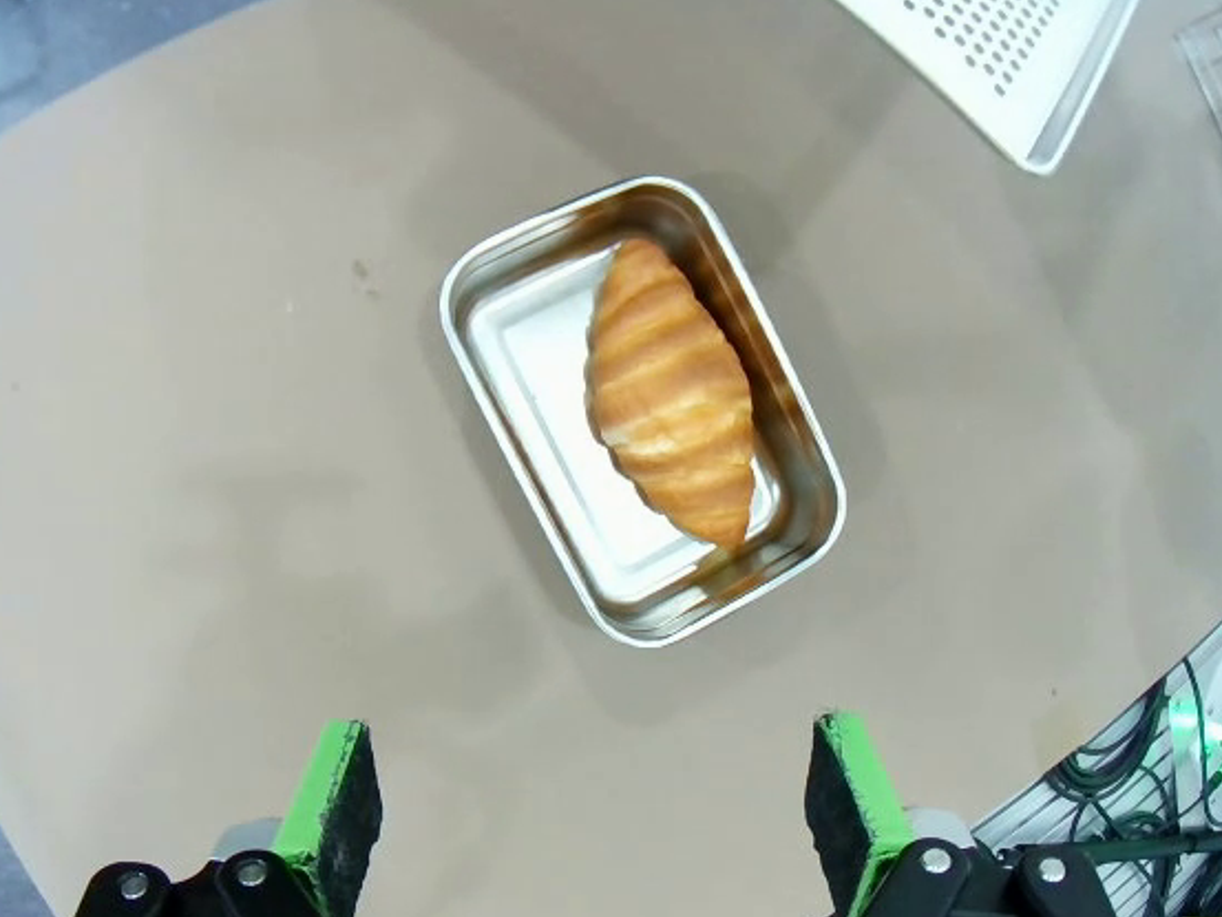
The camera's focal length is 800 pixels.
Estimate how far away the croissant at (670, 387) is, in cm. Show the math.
Physical size ≈ 11.7 cm
Endpoints: (670, 261), (670, 520)
Apparent size = 520 - 261 = 259 px
Depth = focal length × physical size / apparent size = 800 × 11.7 / 259 = 36.1 cm
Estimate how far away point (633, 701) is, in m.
0.39
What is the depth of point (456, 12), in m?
0.35
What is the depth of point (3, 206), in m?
0.33
